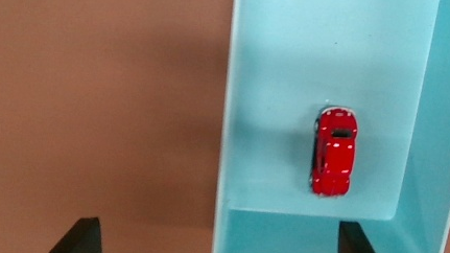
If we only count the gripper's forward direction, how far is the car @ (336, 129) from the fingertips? 28.0 cm.
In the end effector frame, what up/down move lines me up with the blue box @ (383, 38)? Up 7.7 cm.
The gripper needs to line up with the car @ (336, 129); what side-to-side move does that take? Right 10.9 cm.
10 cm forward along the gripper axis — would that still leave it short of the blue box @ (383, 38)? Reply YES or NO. YES.
